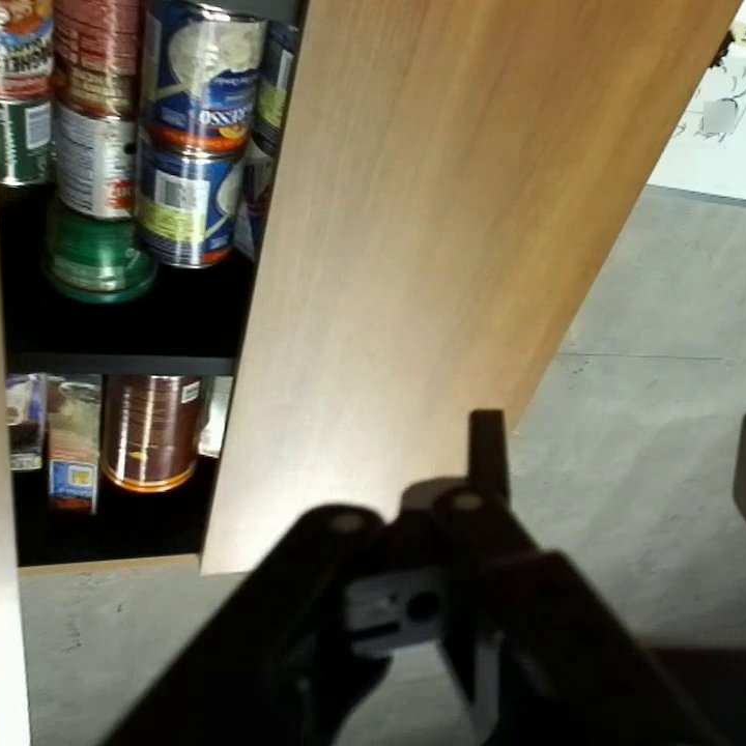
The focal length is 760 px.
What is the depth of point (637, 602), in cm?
203.4
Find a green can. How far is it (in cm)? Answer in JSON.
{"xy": [96, 265], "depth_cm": 62.4}
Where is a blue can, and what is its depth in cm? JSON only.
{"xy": [202, 39], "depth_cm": 51.4}
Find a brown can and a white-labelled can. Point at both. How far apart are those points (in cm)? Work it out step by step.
Brown can: pixel (151, 402), depth ≈ 70.6 cm
White-labelled can: pixel (92, 138), depth ≈ 57.4 cm
Offset in the image plane ≈ 20.5 cm
Depth offset = 70.6 − 57.4 = 13.2 cm
Straight-line distance = √(offset in the image plane² + depth offset²) = √(20.5² + 13.2²) = 24.4 cm
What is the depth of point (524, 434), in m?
1.463
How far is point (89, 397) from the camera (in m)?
0.727
